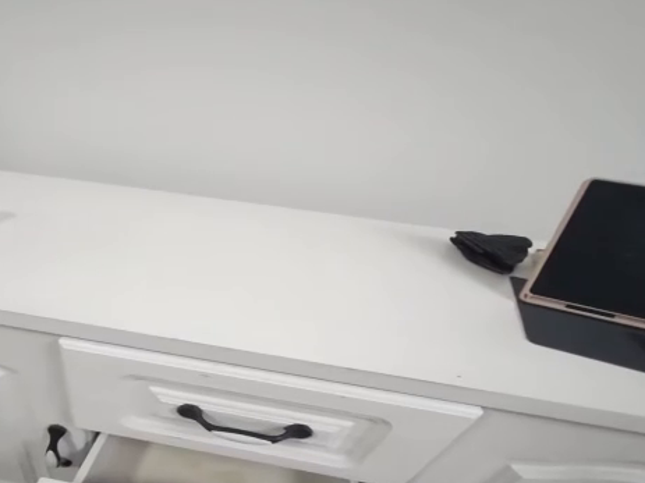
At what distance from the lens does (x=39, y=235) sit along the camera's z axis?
506mm

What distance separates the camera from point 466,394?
40.0 centimetres

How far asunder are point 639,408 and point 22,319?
0.55 metres

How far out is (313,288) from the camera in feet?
1.68

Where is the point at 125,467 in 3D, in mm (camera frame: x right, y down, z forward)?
(-273, 434, 527)

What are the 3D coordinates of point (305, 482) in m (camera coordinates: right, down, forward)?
(-0.019, 0.480, 0.610)

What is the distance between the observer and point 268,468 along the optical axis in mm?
606

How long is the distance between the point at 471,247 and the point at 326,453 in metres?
0.43

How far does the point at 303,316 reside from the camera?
1.448 feet

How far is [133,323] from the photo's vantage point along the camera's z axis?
0.36m

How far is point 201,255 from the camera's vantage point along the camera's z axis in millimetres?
547

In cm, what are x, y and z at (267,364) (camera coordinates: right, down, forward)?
(-4.6, 14.5, 36.9)

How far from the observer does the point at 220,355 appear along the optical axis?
14.32 inches

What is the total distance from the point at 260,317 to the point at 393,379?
138 millimetres

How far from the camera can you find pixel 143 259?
50.0 centimetres
